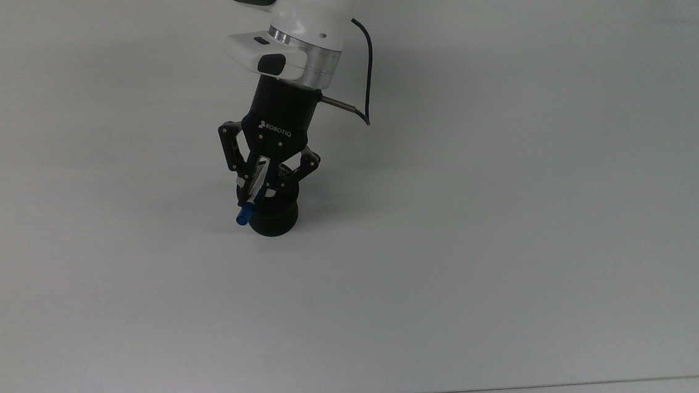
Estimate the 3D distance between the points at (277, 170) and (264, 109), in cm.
8.1
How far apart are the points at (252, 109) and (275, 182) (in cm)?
10.0
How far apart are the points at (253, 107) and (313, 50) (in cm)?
10.4
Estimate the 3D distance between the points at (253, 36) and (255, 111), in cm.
8.7
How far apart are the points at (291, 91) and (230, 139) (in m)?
0.107
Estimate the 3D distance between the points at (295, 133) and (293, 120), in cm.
2.9
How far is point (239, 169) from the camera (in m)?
0.688
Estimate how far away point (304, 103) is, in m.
0.633
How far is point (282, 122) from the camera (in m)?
0.633
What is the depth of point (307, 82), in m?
0.614
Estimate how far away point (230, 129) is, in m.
0.673
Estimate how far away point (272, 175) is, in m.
0.680
